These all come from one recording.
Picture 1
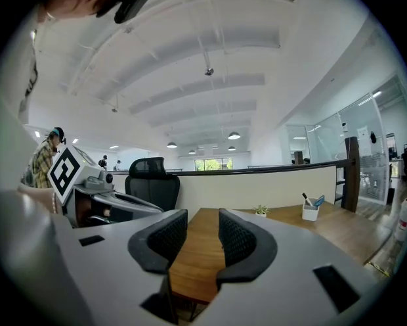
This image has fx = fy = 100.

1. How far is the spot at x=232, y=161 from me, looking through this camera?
571 cm
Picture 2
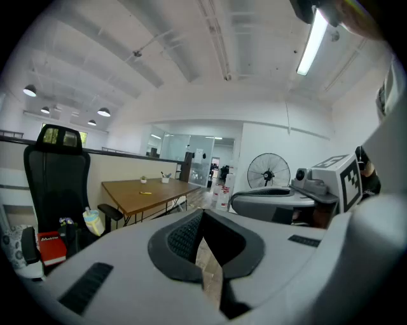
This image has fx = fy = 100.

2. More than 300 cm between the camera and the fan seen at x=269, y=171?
no
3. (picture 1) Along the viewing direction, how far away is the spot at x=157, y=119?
442 cm
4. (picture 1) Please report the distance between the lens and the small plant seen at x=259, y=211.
49 cm
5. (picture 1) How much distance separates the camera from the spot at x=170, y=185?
73 cm
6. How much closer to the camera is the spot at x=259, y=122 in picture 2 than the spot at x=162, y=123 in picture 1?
296 cm
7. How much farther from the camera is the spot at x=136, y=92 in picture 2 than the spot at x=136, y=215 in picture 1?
307 cm
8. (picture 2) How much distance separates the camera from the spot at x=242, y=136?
197 cm
